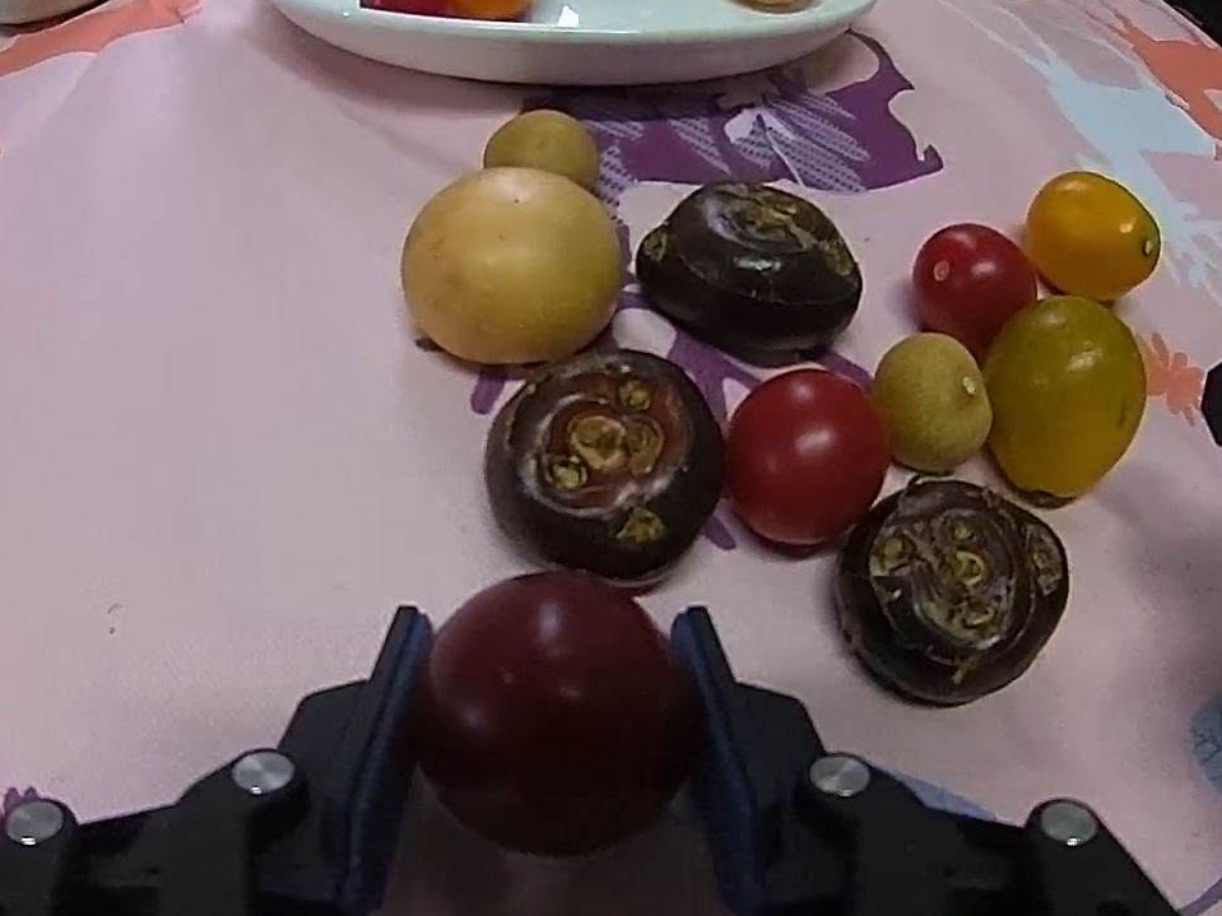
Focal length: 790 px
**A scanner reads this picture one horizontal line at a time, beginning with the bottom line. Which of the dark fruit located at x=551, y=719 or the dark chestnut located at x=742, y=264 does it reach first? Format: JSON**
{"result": "the dark fruit"}

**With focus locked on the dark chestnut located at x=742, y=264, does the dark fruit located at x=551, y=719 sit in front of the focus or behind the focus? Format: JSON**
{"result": "in front of the focus"}

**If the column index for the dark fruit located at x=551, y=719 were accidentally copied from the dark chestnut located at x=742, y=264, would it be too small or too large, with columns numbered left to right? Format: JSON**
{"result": "too large"}

